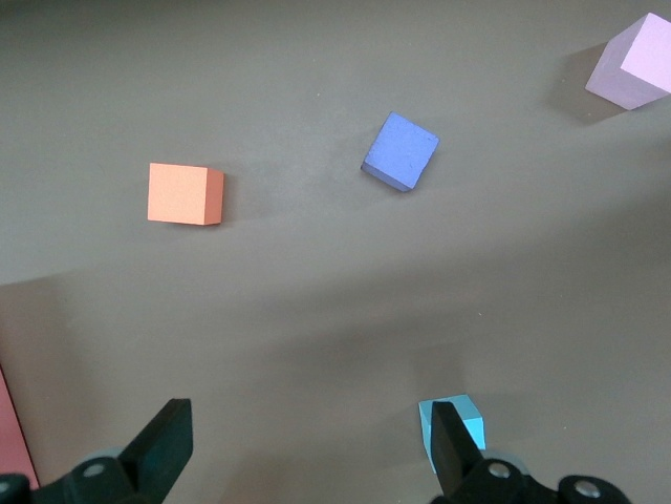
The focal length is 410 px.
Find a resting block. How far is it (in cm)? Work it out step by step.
Location: (399, 154)
Opposite edges: (376, 140), (424, 166)
Apparent span = sqrt((424 - 376)**2 + (166 - 140)**2) = 55 px
True span ~ 5.7 cm
Distance from the camera = focal length * true span / apparent span = 410 * 5.7 / 55 = 42.5 cm
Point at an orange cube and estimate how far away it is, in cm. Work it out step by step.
Location: (185, 193)
Opposite edges: (149, 191), (222, 197)
Apparent span = sqrt((222 - 149)**2 + (197 - 191)**2) = 73 px
True span ~ 7.7 cm
Distance from the camera = focal length * true span / apparent span = 410 * 7.7 / 73 = 43.2 cm
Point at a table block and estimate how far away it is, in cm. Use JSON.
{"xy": [464, 401], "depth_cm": 48.9}
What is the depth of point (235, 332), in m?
0.497
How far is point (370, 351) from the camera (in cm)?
50.0
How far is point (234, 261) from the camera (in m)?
0.488
